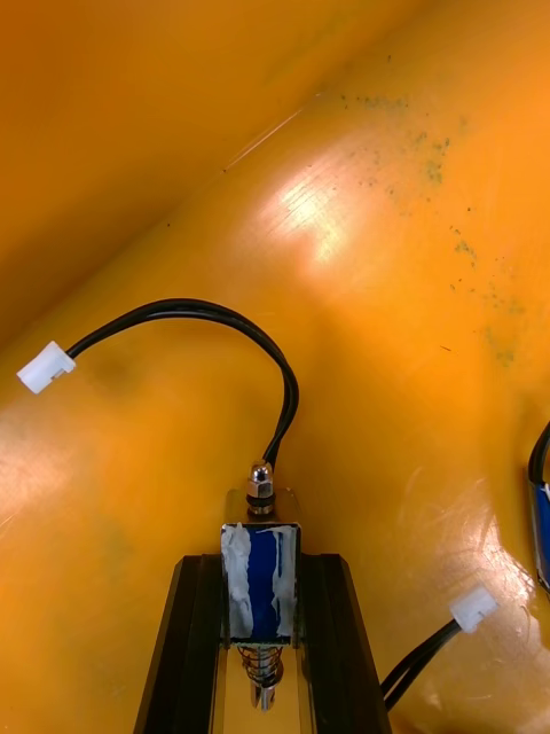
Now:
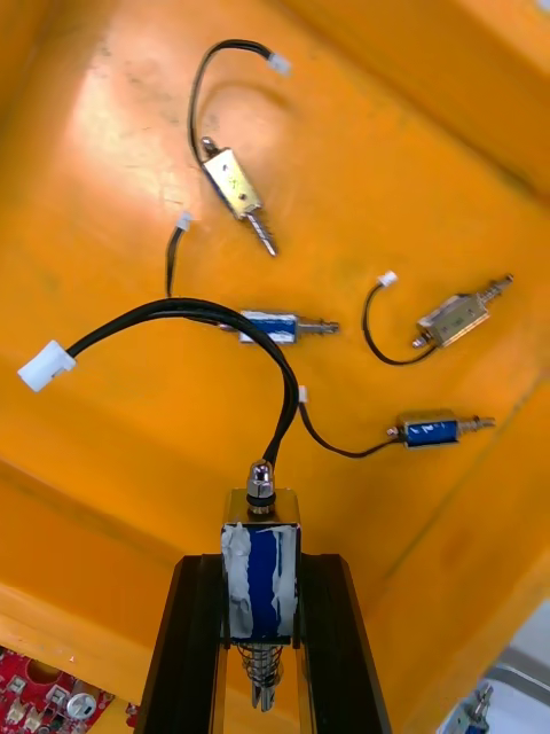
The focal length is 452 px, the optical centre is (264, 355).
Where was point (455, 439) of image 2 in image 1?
out of view
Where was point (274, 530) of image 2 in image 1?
moved
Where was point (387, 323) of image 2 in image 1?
out of view
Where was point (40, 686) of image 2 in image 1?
out of view
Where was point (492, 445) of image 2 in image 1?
out of view
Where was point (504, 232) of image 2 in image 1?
out of view
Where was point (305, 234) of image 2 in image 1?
out of view
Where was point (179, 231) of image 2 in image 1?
[452, 629]
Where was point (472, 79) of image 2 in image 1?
out of view
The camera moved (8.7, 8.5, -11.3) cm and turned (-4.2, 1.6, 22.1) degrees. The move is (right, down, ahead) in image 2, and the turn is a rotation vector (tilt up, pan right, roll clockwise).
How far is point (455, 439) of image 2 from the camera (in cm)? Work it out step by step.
Match in image 1: out of view, so can't triangulate
Estimated depth ≈ 23.6 cm
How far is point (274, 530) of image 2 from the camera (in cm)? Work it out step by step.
Match in image 1: it moved, so can't triangulate
Estimated depth ≈ 8.9 cm
